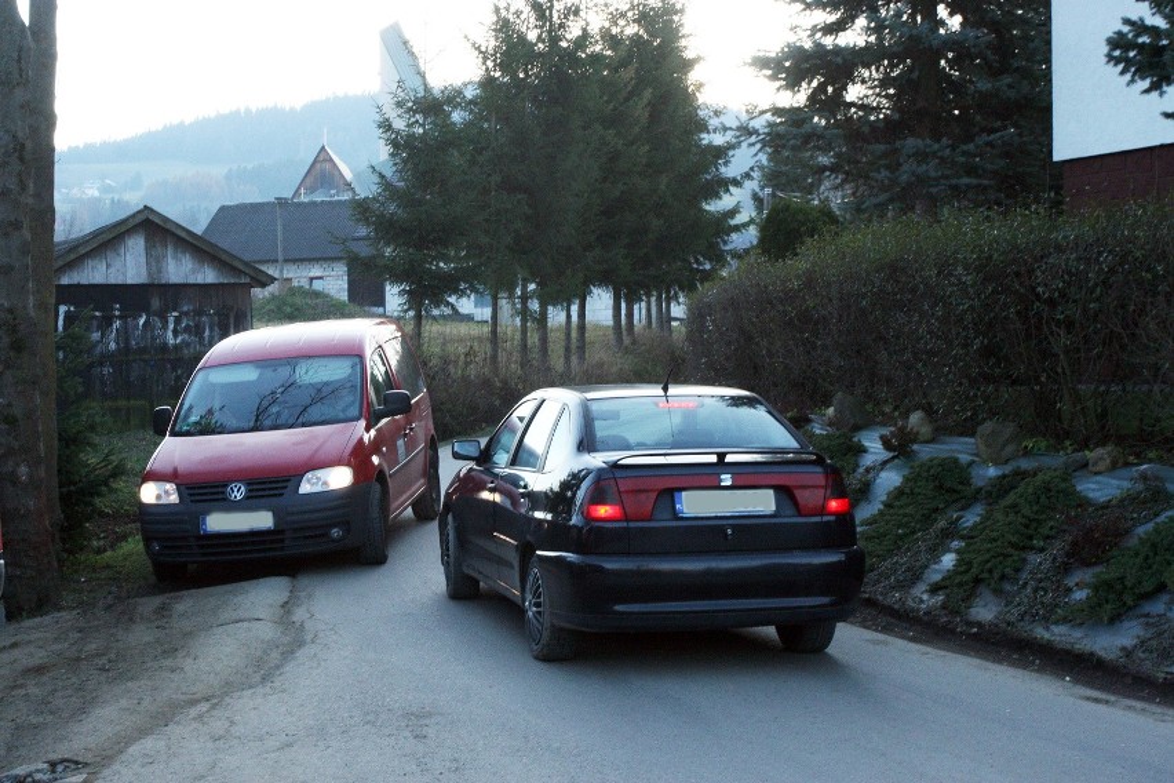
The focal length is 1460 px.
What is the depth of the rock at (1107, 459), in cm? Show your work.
Edges: (1087, 460), (1123, 460)
True size: about 25.6 cm
Apparent size = 1123 - 1087 = 36 px
Depth = focal length * true size / apparent size = 1460 * 25.6 / 36 = 1038.2 cm
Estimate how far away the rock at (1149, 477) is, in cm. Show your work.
Edges: (1132, 479), (1165, 479)
True size: about 21.7 cm
Apparent size = 1165 - 1132 = 33 px
Depth = focal length * true size / apparent size = 1460 * 21.7 / 33 = 960.1 cm
